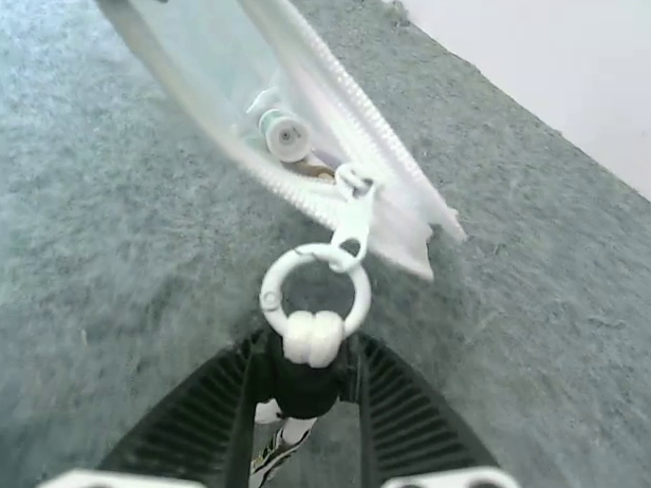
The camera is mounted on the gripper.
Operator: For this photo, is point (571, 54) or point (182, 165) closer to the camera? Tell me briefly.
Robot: Point (182, 165) is closer.
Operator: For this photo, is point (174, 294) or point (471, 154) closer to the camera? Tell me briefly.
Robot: Point (174, 294) is closer.
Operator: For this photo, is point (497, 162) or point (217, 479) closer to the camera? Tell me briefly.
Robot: Point (217, 479) is closer.
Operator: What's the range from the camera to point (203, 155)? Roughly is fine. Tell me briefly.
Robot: Roughly 32 cm.
